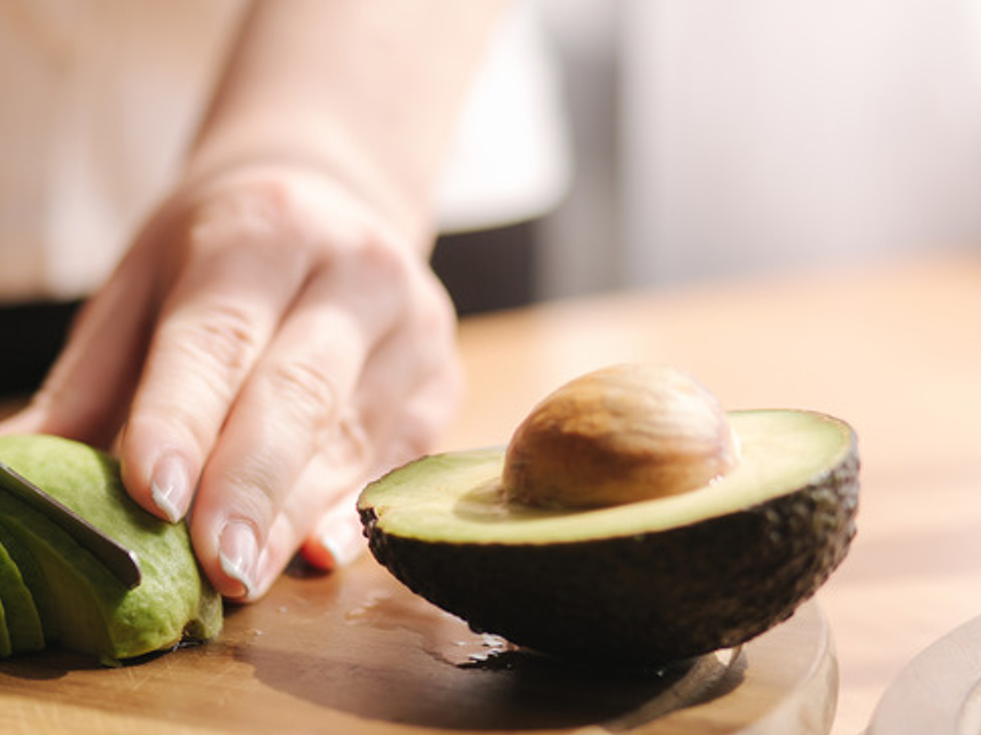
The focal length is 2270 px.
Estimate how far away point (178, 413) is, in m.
0.529
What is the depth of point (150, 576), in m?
0.493
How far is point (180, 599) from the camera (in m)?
0.493
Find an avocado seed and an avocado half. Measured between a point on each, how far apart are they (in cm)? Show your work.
Avocado seed: at (619, 439), depth ≈ 44.7 cm
Avocado half: at (627, 548), depth ≈ 43.1 cm
Gap across the image ≈ 2.1 cm
Depth gap = 44.7 - 43.1 = 1.6 cm
Distance = √(gap across the image² + depth gap²) = √(2.1² + 1.6²) = 2.6 cm
